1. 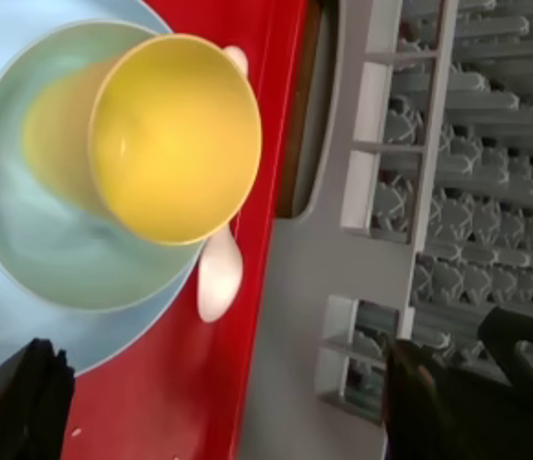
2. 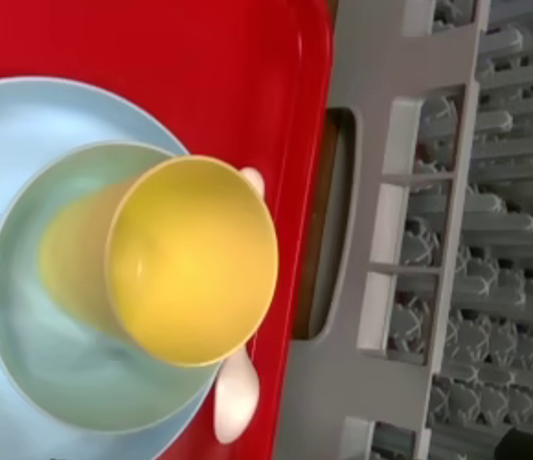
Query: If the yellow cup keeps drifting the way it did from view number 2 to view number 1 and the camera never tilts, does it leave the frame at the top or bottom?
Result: Top.
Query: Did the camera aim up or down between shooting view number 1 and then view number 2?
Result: Up.
